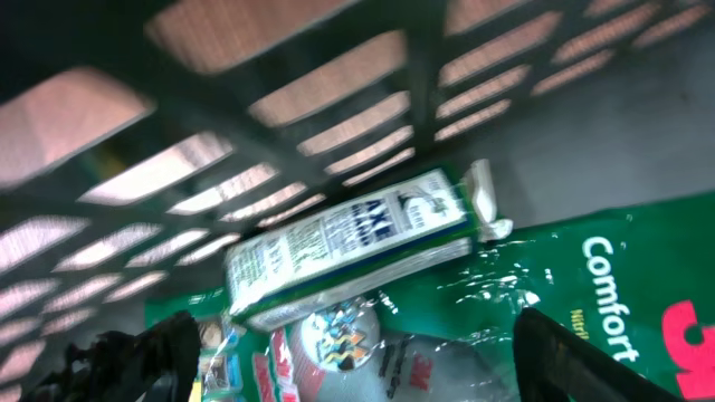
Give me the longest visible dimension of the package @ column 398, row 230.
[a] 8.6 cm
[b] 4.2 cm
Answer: a
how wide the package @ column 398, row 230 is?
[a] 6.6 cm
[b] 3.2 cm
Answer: b
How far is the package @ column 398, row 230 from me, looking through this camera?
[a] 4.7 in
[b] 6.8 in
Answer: a
